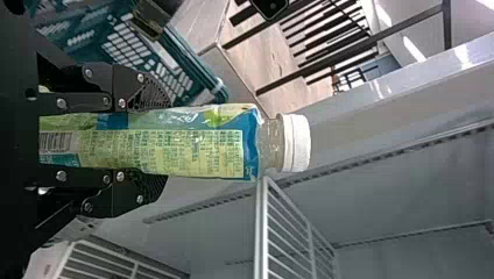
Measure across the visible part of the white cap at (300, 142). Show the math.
True size ~ 1.5 cm
Endpoints: (284, 143), (310, 142)
Size in the image = sqrt((310 - 284)**2 + (143 - 142)**2) = 26 px
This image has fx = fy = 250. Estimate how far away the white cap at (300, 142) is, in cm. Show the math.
Depth = focal length * true size / size in the image = 250 * 1.5 / 26 = 14.4 cm
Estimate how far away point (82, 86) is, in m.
0.119
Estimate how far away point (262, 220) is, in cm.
30.3
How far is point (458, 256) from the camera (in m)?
0.464
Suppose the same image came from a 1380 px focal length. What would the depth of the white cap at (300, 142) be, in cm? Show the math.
Depth = focal length * true size / size in the image = 1380 * 1.5 / 26 = 79.6 cm
